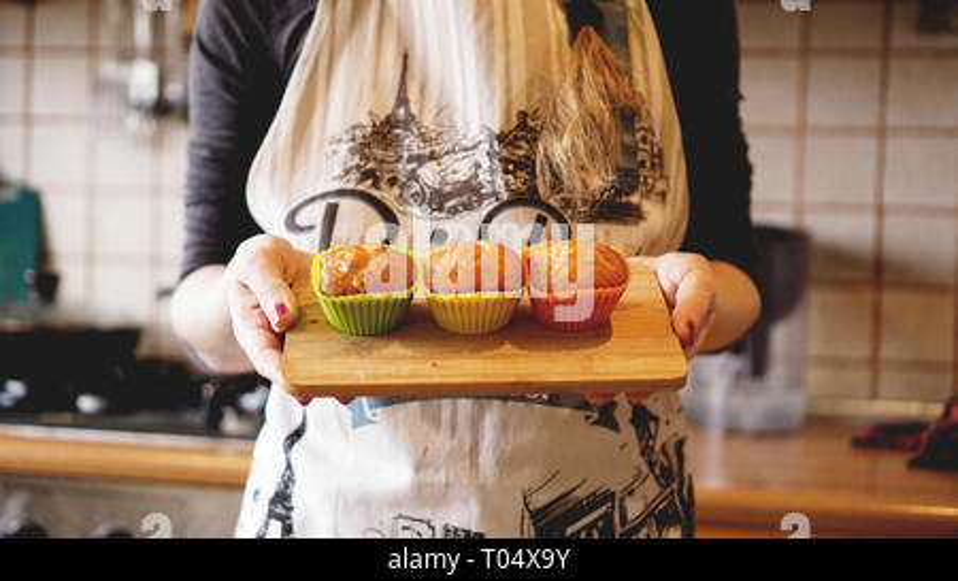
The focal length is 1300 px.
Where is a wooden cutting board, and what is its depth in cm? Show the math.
Position in the image: (488, 354)
Edge pixels: (284, 362), (680, 350)
Apparent span = sqrt((680 - 284)^2 + (362 - 350)^2) = 396 px
Physical span ≈ 27.0 cm
Depth = focal length * physical span / apparent span = 1300 * 27.0 / 396 = 88.6 cm
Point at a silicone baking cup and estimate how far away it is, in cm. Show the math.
Position in the image: (573, 305)
Edge pixels: (531, 303), (618, 303)
Apparent span = 618 - 531 = 87 px
Physical span ≈ 6.2 cm
Depth = focal length * physical span / apparent span = 1300 * 6.2 / 87 = 92.6 cm
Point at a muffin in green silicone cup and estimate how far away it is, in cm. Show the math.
Position in the image: (365, 288)
Edge pixels: (314, 284), (411, 290)
Apparent span = sqrt((411 - 314)^2 + (290 - 284)^2) = 97 px
Physical span ≈ 7.0 cm
Depth = focal length * physical span / apparent span = 1300 * 7.0 / 97 = 93.8 cm
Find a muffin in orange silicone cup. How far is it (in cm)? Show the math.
Position in the image: (573, 281)
Edge pixels: (524, 275), (626, 286)
Apparent span = sqrt((626 - 524)^2 + (286 - 275)^2) = 103 px
Physical span ≈ 7.3 cm
Depth = focal length * physical span / apparent span = 1300 * 7.3 / 103 = 92.1 cm
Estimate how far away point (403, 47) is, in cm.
99.9
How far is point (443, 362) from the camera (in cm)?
88.3
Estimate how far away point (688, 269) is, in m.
0.929
